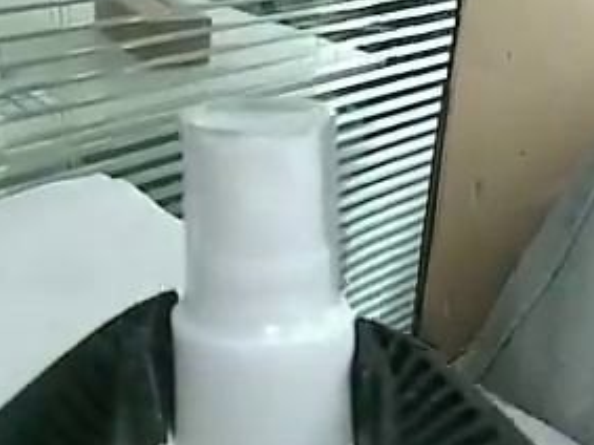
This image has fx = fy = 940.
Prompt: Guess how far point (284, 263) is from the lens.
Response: About 4.9 in

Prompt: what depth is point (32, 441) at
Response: About 4.0 in

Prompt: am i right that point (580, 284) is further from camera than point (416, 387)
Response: Yes

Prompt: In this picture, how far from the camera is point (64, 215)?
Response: About 28.6 in

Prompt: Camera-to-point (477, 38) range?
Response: About 38.8 in

